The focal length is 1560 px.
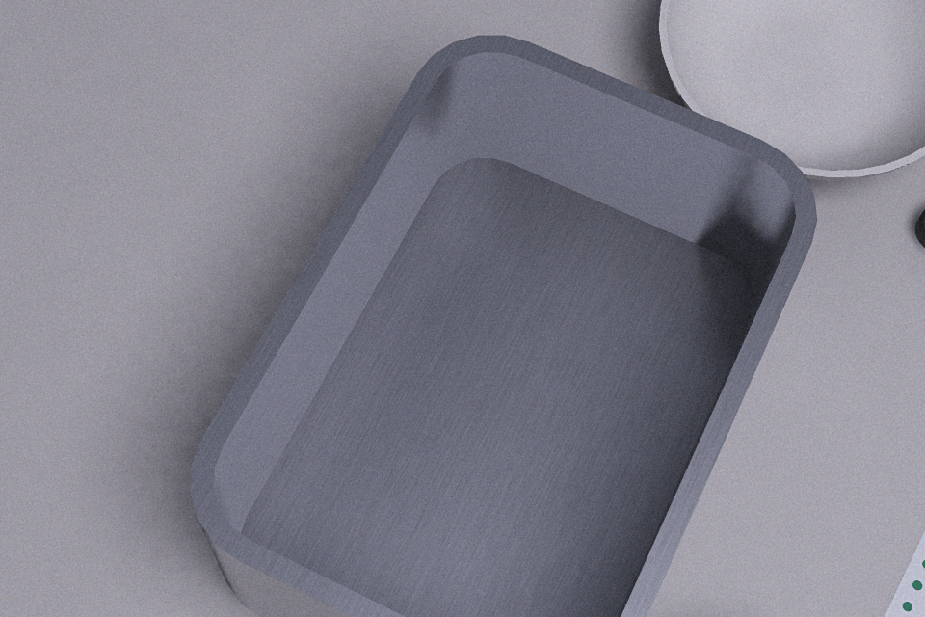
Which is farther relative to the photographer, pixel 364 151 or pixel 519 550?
pixel 364 151

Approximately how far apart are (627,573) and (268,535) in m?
0.129

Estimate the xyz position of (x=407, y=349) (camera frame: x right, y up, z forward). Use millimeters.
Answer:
(-21, -15, 587)

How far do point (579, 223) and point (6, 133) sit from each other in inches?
9.11

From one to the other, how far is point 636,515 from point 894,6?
0.802 ft

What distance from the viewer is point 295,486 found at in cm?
56.4

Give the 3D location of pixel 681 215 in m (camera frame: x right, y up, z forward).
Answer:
(0.083, 0.035, 0.594)

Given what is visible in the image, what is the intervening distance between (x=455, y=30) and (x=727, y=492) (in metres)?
0.223

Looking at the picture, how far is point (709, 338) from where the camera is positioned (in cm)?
59.1

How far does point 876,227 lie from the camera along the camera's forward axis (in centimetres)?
61.6

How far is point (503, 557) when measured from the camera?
55.5 cm

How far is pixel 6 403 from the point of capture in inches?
22.72

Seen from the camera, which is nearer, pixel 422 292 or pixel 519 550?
pixel 519 550

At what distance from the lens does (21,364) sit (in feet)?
1.914

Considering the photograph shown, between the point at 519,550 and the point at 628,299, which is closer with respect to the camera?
the point at 519,550

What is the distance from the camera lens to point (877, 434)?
581 mm

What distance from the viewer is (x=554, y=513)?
562 millimetres
